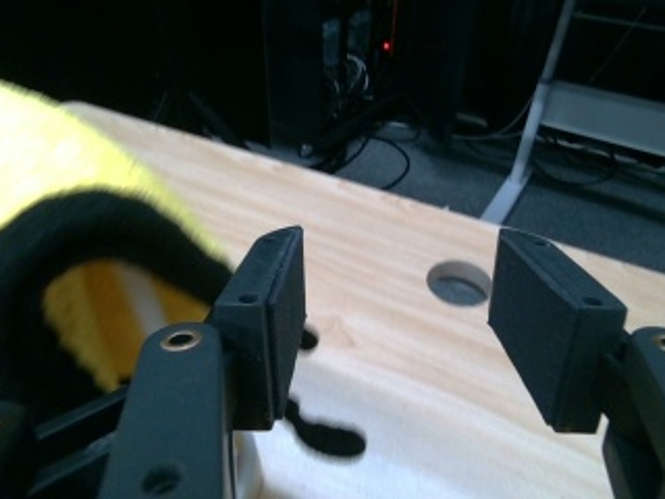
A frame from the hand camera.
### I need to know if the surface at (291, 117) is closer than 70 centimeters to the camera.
No

